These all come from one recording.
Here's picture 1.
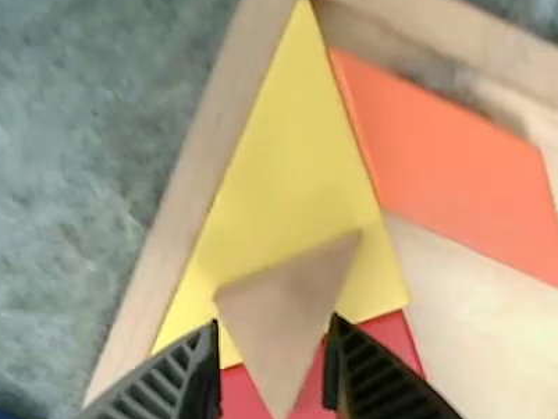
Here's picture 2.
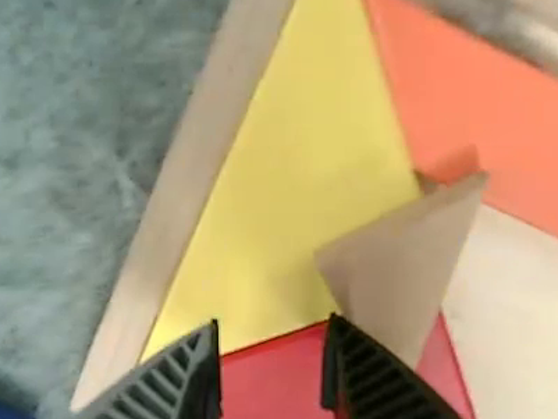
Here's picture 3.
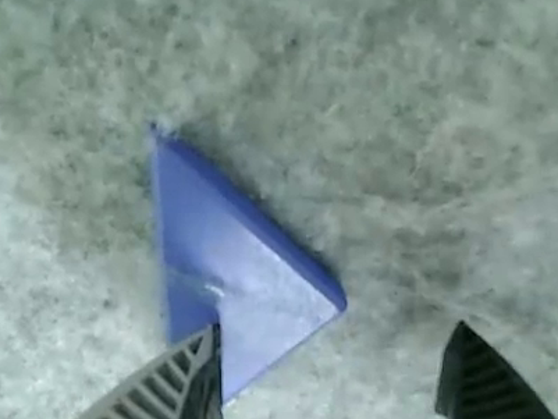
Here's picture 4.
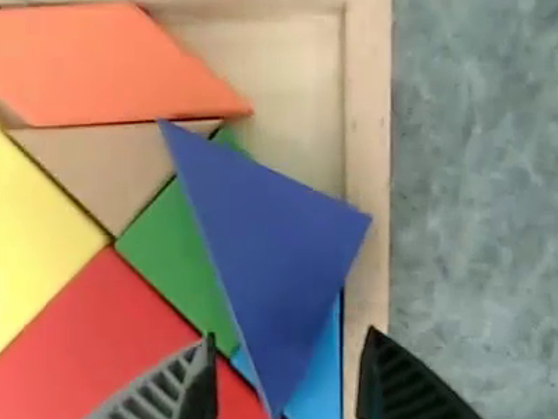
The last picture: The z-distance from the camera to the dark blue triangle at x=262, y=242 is 12.7 centimetres.
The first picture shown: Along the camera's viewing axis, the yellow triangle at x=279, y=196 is 12.2 centimetres out.
